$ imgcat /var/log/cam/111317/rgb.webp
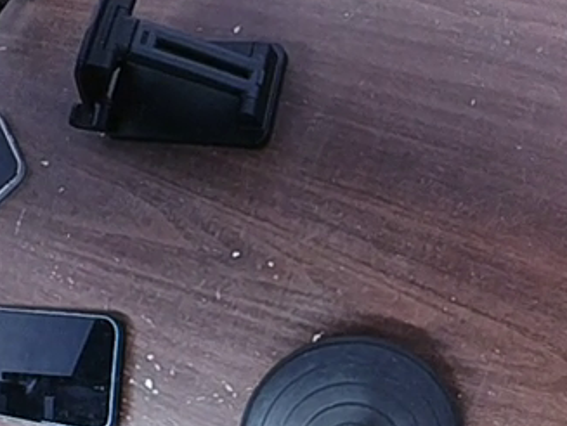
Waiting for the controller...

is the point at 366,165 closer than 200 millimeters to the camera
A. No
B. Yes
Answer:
A
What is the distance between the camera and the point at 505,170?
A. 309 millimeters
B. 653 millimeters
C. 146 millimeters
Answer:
A
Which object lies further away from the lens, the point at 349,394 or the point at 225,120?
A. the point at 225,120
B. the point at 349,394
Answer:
A
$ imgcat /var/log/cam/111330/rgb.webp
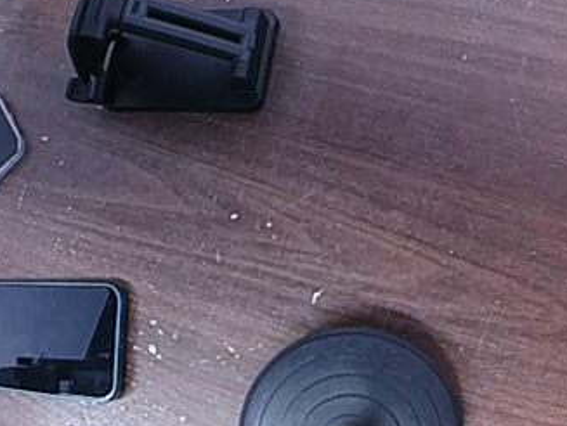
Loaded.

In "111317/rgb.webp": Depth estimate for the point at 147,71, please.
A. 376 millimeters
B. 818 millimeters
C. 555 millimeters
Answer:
A
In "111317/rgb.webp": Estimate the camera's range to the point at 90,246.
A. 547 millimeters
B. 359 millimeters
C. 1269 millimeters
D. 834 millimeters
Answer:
B
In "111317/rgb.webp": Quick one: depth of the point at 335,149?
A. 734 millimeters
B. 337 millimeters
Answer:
B
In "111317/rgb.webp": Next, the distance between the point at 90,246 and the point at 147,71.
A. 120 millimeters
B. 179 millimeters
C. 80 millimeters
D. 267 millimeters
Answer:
A
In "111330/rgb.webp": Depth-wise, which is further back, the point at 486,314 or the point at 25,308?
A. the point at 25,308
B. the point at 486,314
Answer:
A
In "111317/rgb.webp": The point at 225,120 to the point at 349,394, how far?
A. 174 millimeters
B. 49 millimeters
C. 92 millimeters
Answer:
A
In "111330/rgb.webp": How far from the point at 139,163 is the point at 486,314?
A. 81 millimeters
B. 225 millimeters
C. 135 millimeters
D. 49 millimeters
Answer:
B
